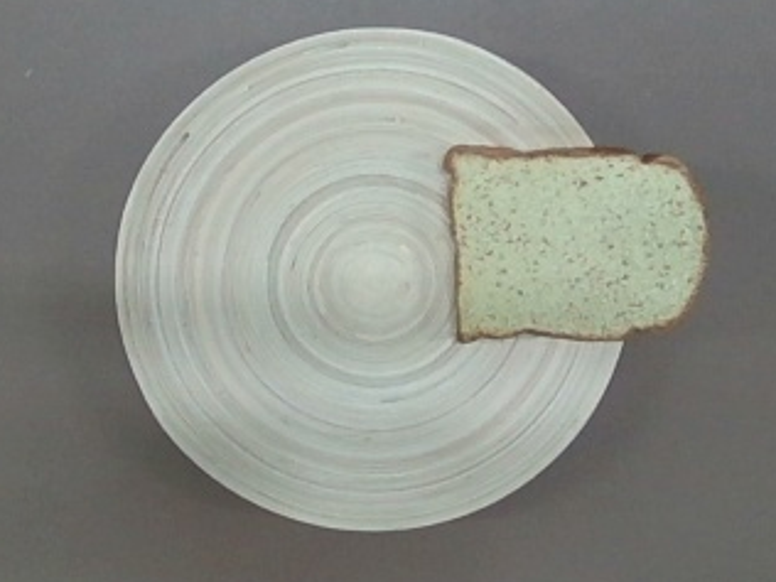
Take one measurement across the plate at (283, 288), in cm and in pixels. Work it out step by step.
True span ≈ 29.6 cm
Edge pixels: (323, 36), (399, 529)
Apparent span = √((399 - 323)² + (529 - 36)²) = 499 px
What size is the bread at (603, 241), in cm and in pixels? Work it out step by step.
True span ≈ 14.1 cm
Edge pixels: (454, 244), (709, 240)
Apparent span = √((709 - 454)² + (244 - 240)²) = 255 px
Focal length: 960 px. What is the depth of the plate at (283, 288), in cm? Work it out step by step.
Depth = focal length × true span / apparent span = 960 × 29.6 / 499 = 56.9 cm
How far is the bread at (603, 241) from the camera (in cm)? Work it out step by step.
Depth = focal length × true span / apparent span = 960 × 14.1 / 255 = 53.1 cm
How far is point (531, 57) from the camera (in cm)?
56.6
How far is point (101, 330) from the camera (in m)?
0.594
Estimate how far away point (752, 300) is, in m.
0.597
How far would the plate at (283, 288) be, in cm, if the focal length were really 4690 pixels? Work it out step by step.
Depth = focal length × true span / apparent span = 4690 × 29.6 / 499 = 278.2 cm
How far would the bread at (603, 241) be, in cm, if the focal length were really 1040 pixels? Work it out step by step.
Depth = focal length × true span / apparent span = 1040 × 14.1 / 255 = 57.5 cm
